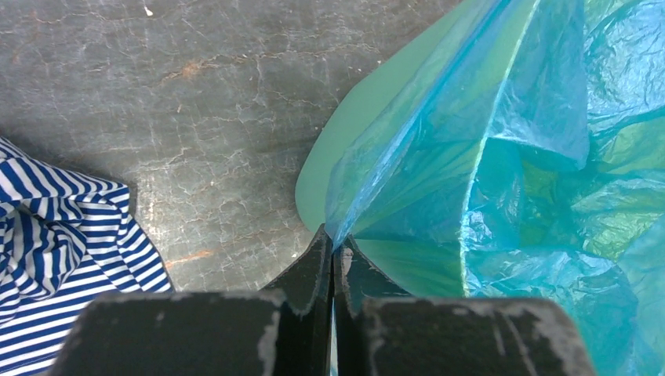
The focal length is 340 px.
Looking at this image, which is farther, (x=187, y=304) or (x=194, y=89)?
(x=194, y=89)

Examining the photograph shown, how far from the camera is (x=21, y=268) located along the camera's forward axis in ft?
0.693

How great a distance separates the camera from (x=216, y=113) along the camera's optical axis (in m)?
0.313

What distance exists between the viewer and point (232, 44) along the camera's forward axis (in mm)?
316

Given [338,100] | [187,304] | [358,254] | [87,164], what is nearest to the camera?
[187,304]

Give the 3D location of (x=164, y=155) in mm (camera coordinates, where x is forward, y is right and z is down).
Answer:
(299, -154, -30)

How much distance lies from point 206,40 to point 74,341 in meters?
0.330

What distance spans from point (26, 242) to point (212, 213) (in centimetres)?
12.9

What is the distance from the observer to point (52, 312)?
10.47 inches

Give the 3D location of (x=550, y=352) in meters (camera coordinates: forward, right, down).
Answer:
(0.029, 0.019, 0.014)

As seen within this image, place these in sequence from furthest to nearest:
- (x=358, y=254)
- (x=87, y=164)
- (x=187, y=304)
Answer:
(x=87, y=164), (x=358, y=254), (x=187, y=304)

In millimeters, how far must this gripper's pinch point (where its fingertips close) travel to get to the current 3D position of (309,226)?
177

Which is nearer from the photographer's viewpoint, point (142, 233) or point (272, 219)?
point (142, 233)

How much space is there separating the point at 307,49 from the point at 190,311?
34.5 cm

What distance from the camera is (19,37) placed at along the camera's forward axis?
0.262 m

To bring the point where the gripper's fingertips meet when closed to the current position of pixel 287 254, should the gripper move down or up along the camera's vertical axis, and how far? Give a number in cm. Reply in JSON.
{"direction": "down", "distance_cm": 4.7}

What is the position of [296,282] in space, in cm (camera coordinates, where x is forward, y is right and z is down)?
(8.5, -1.0, 2.3)

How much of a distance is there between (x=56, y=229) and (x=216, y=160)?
0.128m

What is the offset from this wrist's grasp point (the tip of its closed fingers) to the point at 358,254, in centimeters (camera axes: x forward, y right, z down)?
(-4.3, 0.8, 0.2)

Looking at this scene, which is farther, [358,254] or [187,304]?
[358,254]

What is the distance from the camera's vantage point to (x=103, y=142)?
28.2 centimetres

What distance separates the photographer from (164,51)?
0.296 metres

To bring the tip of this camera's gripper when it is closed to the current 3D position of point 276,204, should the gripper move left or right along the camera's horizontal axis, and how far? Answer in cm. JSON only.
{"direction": "left", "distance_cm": 5.9}

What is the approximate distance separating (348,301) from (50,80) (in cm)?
32.4

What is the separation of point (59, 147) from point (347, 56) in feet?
0.891

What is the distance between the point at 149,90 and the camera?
0.962 ft

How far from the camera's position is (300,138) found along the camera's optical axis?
342mm
